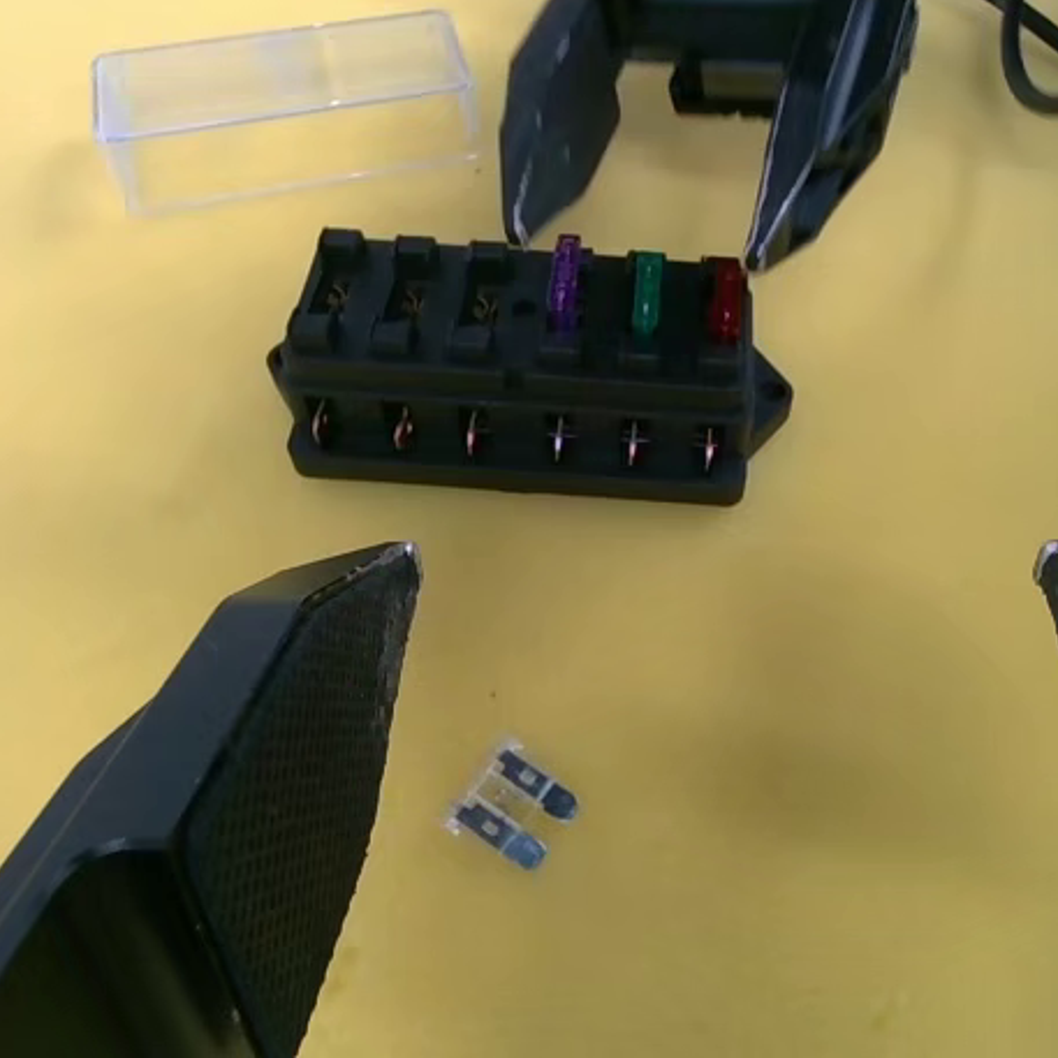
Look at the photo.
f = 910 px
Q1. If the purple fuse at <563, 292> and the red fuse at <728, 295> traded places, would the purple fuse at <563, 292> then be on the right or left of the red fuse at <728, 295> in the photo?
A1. Right.

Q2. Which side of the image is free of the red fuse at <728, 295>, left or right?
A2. Left.

